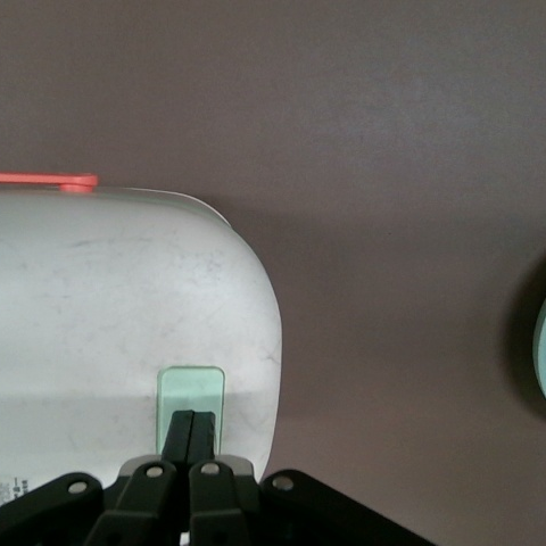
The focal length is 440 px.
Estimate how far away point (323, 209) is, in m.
0.340
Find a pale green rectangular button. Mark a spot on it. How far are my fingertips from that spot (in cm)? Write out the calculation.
Where the fingertips would meet: pixel (197, 424), depth ≈ 15.5 cm
Pale green rectangular button: pixel (192, 389), depth ≈ 16.2 cm
Forward = object depth − fingertip depth = 16.2 − 15.5 = 0.7 cm
Right of the fingertips ≈ -0.2 cm
Down from the fingertips ≈ -1.0 cm
Straight-line distance = √(forward² + right² + down²) = √(0.7² + (-0.2)² + (-1.0)²) = 1.2 cm
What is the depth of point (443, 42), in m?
0.316
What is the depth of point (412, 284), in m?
0.358
